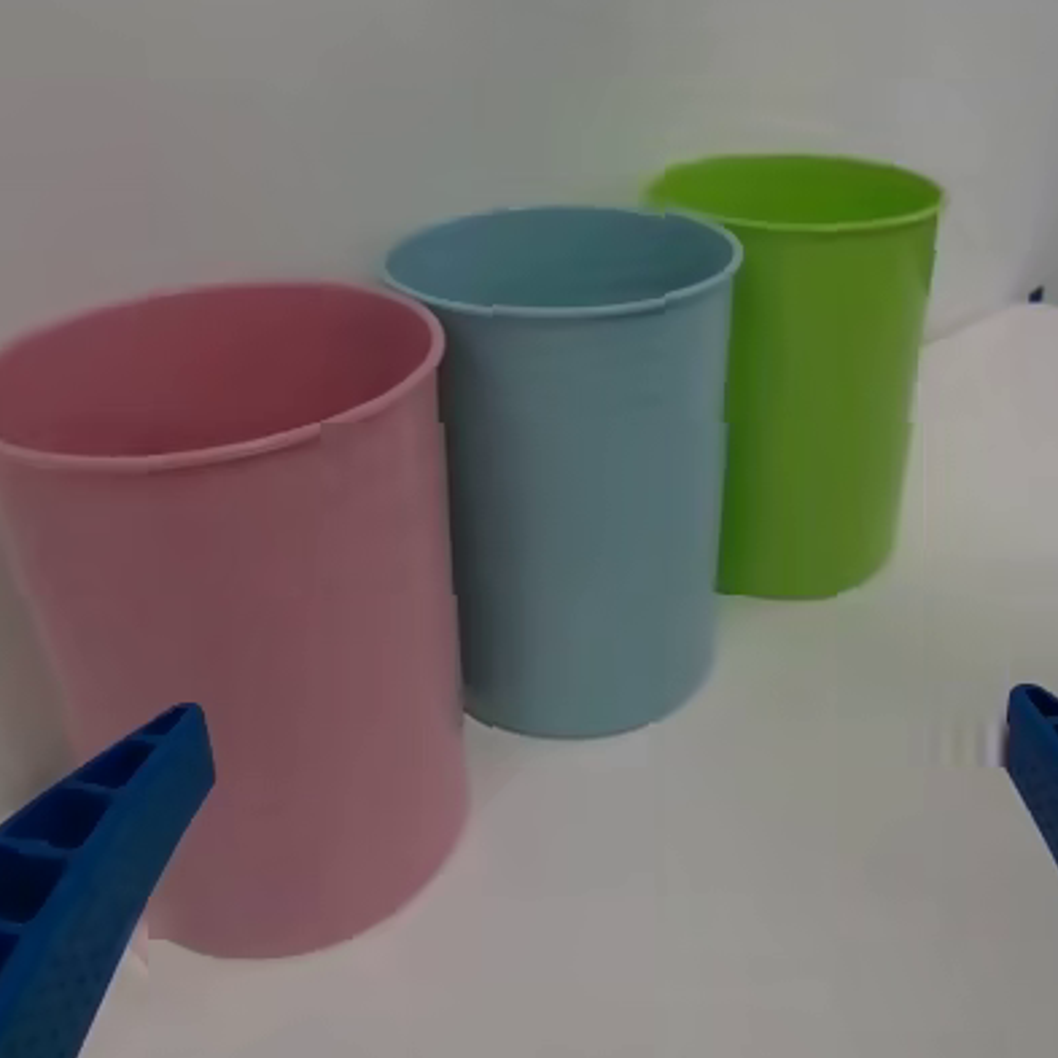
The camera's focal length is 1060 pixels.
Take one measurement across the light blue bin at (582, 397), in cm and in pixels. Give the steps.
Actual span ≈ 26.8 cm
Edges: (562, 208), (562, 736)
Apparent span = 736 - 208 = 528 px
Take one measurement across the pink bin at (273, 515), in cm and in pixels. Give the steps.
Actual span ≈ 26.8 cm
Edges: (204, 289), (237, 953)
Apparent span = sqrt((237 - 204)^2 + (953 - 289)^2) = 665 px
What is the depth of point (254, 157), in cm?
45.9
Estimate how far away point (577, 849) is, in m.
0.46
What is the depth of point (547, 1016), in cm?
38.8
